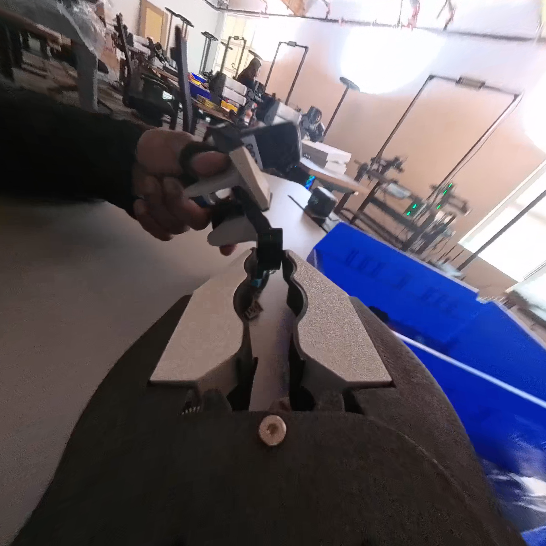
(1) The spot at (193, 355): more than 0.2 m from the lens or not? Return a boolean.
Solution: False
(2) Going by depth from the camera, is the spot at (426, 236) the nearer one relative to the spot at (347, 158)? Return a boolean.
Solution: False
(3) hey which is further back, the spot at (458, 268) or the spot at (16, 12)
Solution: The spot at (458, 268).
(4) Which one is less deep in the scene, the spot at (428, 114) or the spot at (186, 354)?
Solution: The spot at (186, 354).
